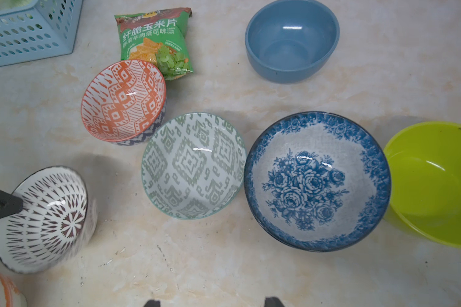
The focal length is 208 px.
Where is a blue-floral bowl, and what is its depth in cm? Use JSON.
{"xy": [318, 179], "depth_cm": 21.7}
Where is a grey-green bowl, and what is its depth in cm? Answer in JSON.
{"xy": [194, 166], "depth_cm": 26.3}
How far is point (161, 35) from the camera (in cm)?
29.7
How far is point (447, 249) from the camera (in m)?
0.211
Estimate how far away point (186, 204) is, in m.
0.248
